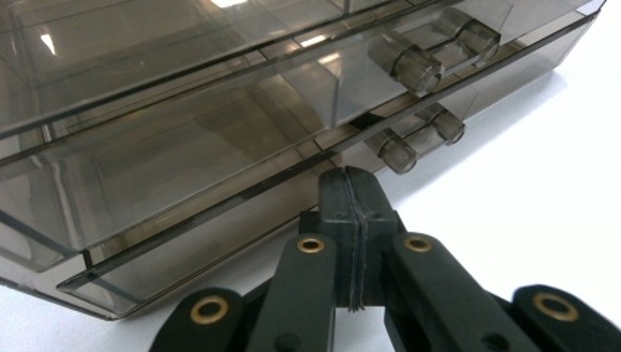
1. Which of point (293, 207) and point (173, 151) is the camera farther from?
That's point (293, 207).
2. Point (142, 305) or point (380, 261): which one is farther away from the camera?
Point (142, 305).
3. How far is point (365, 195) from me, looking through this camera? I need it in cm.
About 8.4 centimeters from the camera.
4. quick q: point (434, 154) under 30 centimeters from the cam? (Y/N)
Y
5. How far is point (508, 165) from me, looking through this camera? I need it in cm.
13.8 centimeters or so.
